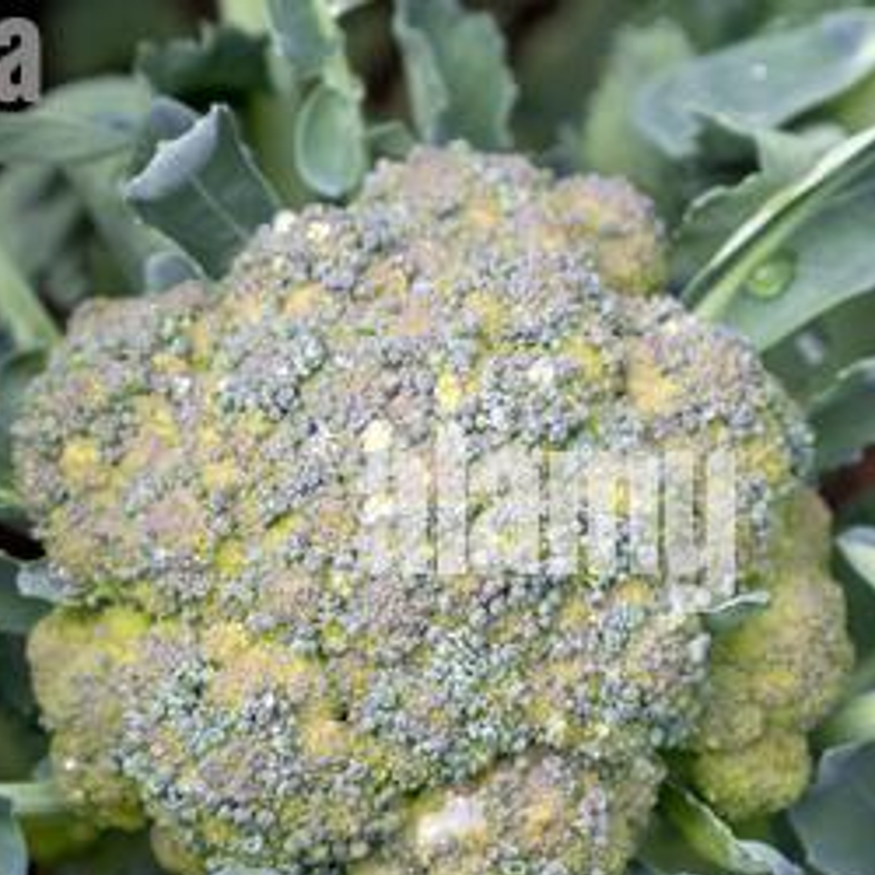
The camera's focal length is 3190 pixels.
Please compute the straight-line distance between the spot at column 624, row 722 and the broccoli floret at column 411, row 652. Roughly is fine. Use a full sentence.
Measured in 3D, the distance from the spot at column 624, row 722 to the broccoli floret at column 411, row 652 is 4 cm.

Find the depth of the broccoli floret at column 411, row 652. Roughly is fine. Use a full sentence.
The estimated depth of the broccoli floret at column 411, row 652 from the camera is 56 cm.

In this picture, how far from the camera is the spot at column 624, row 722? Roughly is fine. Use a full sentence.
The camera is separated from the spot at column 624, row 722 by 57 cm.

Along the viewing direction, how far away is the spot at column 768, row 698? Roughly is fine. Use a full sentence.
The spot at column 768, row 698 appears at a camera distance of 59 cm.

